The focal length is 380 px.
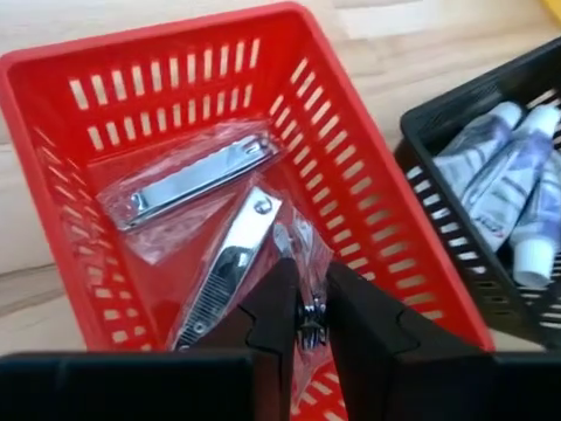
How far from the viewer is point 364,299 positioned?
0.258ft

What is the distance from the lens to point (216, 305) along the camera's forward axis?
0.144 m

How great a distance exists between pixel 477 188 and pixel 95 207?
18.5 cm

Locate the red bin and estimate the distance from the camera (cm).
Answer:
(39,87), 11.7 cm

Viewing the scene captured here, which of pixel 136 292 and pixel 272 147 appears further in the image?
pixel 272 147

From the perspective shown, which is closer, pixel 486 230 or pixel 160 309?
pixel 160 309

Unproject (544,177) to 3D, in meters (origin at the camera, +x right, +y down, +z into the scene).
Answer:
(0.144, -0.018, 0.206)

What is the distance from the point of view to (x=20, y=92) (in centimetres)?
11.1

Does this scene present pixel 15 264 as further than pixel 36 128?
Yes

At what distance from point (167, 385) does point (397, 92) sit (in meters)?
0.223

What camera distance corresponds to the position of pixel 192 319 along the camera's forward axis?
144 mm

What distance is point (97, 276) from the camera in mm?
113

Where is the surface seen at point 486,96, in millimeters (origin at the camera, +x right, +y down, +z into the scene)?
(105, -58, 194)

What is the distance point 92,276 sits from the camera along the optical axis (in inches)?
4.30

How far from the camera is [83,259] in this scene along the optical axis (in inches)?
4.23

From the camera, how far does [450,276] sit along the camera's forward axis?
130 mm

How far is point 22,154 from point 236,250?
0.255 feet

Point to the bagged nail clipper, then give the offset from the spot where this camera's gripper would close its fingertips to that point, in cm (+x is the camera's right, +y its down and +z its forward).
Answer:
[233,263], offset (-2.7, 0.1, 3.9)

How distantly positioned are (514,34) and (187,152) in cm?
25.7
